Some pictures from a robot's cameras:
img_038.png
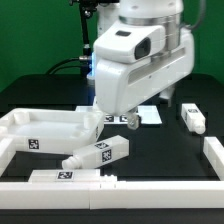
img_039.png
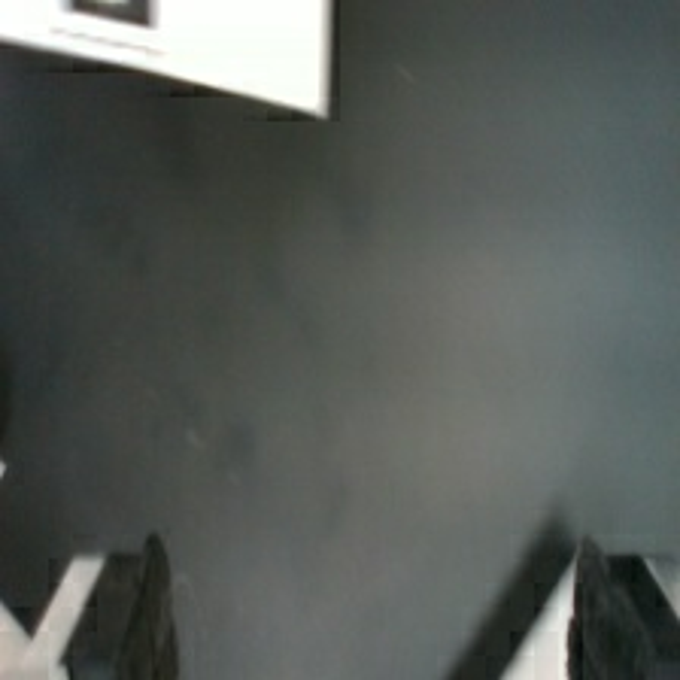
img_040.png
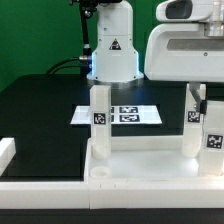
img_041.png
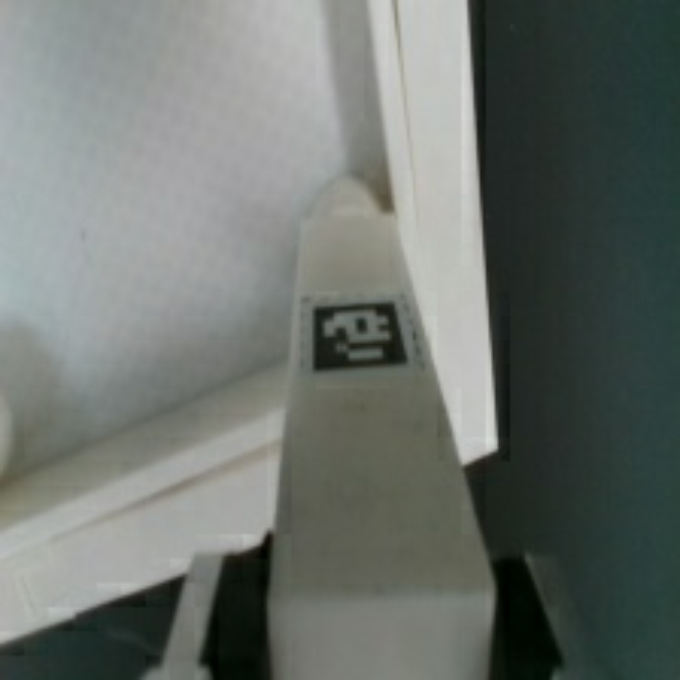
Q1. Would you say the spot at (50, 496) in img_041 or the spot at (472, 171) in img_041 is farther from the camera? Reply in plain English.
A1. The spot at (50, 496) in img_041 lies farther out.

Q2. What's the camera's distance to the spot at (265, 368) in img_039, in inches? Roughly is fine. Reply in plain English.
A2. Its depth is about 6 inches.

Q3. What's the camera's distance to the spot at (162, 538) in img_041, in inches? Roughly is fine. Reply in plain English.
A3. Its depth is about 7 inches.

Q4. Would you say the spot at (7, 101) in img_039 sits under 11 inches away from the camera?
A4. yep

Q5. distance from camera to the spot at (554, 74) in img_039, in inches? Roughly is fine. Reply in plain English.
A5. The camera is 6 inches from the spot at (554, 74) in img_039.

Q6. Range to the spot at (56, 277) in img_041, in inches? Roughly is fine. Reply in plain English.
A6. It's about 8 inches away.

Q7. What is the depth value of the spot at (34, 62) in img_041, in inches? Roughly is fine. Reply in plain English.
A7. It's 7 inches away.

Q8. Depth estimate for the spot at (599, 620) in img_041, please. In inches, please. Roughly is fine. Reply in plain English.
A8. The camera is 9 inches from the spot at (599, 620) in img_041.

